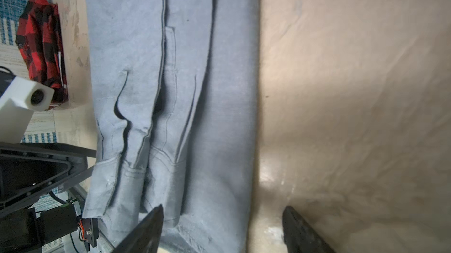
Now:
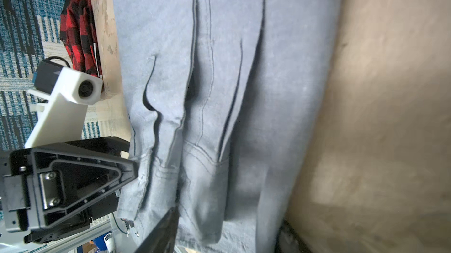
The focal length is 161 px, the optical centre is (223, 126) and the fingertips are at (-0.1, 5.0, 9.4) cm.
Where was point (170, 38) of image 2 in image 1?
[142, 60]
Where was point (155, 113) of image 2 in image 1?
[125, 121]
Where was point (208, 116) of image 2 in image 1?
[171, 127]
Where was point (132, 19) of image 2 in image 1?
[106, 35]
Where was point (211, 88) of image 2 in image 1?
[174, 105]
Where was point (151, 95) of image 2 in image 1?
[122, 106]
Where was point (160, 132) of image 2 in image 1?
[129, 138]
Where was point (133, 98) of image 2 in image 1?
[104, 106]
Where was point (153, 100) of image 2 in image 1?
[124, 110]
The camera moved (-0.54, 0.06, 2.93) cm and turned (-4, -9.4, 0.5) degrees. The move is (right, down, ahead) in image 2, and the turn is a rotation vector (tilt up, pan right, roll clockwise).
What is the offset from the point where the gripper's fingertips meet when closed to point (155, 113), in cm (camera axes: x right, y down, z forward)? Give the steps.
Match in image 1: (125, 121)
Lens distortion: small
With the camera's turn undone = (125, 121) rotated by (4, 9.4, -0.5) degrees = (158, 111)
Shift in x = 158 - 155 = 3 px, too small to triangulate
Depth by eye: about 14.2 cm
Right of the camera = (x - centre x) * depth / focal length = (155 - 223) * 14.2 / 161 = -6.0 cm
Down from the camera = (y - centre y) * depth / focal length = (113 - 126) * 14.2 / 161 = -1.1 cm
Offset = (right, down, depth) - fingertips = (-6.0, -1.1, 14.2) - (-0.1, 5.0, 9.4) = (-5.9, -6.1, 4.8) cm
Is that point where the fingertips would close? no
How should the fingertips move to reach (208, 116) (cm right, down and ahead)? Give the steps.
Match in image 1: (171, 127)
Lens distortion: small
With the camera's turn undone = (171, 127) rotated by (4, 9.4, -0.5) degrees = (199, 116)
Shift in x = 199 - 208 = -9 px, too small to triangulate
Depth by eye: about 10.0 cm
Right of the camera = (x - centre x) * depth / focal length = (208 - 223) * 10.0 / 161 = -0.9 cm
Down from the camera = (y - centre y) * depth / focal length = (116 - 126) * 10.0 / 161 = -0.6 cm
Offset = (right, down, depth) - fingertips = (-0.9, -0.6, 10.0) - (-0.1, 5.0, 9.4) = (-0.8, -5.6, 0.6) cm
Is that point where the fingertips would close? no
